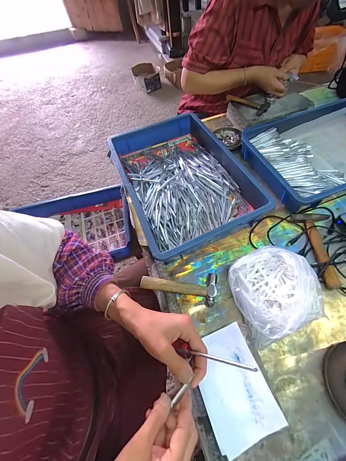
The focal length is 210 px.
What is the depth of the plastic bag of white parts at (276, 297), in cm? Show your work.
Edges: (255, 249), (296, 331)
True size across the view: about 16.6 cm
Apparent size = sqrt((296 - 255)^2 + (331 - 249)^2) = 92 px
Depth = focal length * true size / apparent size = 210 * 16.6 / 92 = 37.9 cm
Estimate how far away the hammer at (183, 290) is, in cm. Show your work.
Edges: (140, 287), (216, 287)
True size across the view: about 15.8 cm
Apparent size = 216 - 140 = 76 px
Depth = focal length * true size / apparent size = 210 * 15.8 / 76 = 43.7 cm
